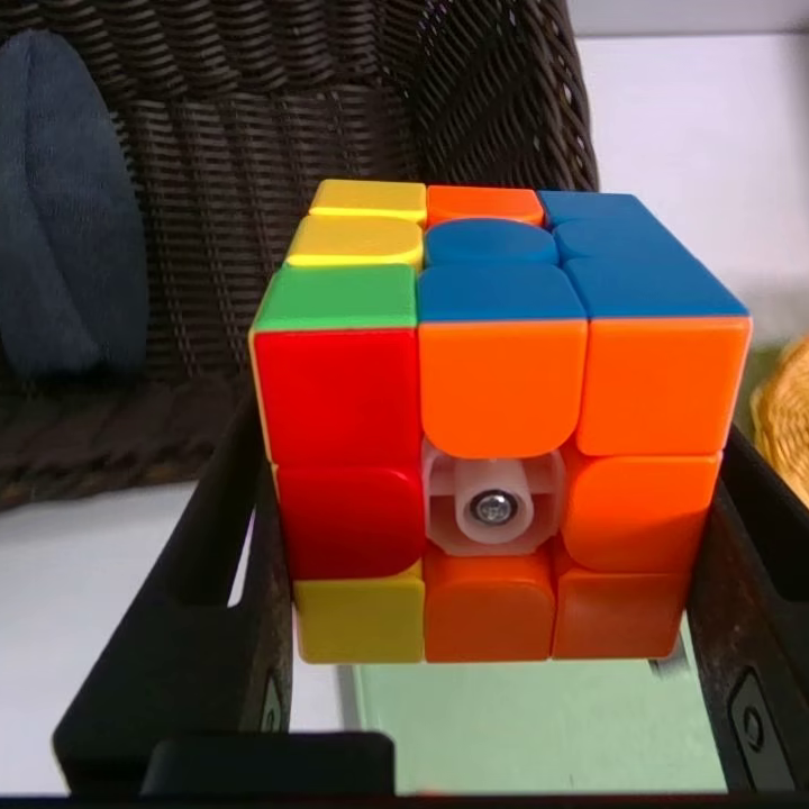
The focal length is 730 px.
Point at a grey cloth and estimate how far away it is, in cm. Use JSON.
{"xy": [48, 181], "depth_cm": 25.3}
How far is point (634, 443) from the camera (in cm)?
9.7
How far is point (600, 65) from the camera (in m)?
0.36
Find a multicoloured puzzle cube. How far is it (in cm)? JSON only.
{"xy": [502, 335], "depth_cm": 8.8}
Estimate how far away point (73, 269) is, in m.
0.25
